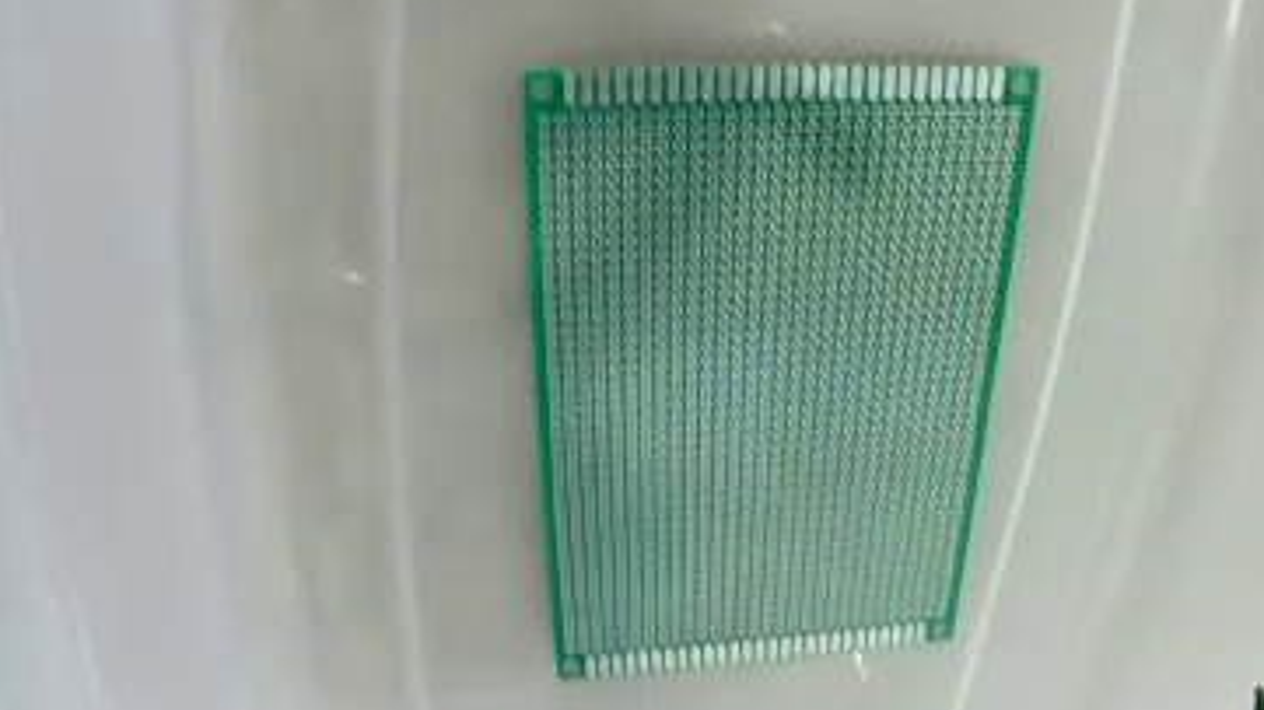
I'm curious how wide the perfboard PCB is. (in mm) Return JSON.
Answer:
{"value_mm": 81}
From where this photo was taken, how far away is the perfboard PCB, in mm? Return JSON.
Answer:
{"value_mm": 219}
